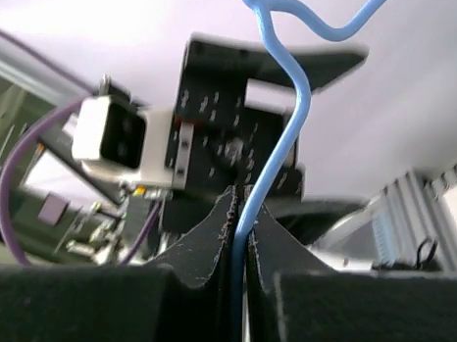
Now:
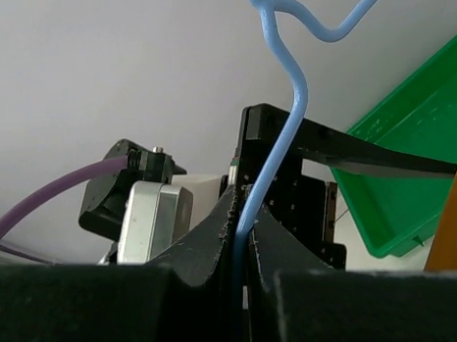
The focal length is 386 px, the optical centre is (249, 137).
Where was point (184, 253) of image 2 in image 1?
on the gripper
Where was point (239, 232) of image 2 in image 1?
on the gripper
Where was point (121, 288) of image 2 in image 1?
on the gripper
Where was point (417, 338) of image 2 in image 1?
on the gripper
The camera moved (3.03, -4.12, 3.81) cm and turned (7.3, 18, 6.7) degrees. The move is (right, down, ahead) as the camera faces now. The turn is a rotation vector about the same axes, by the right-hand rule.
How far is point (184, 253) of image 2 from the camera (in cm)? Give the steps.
In image 1: it moves with the camera, so can't triangulate
Depth ~ 8.3 cm
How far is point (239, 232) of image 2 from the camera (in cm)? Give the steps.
In image 1: it moves with the camera, so can't triangulate
Depth ~ 9.9 cm
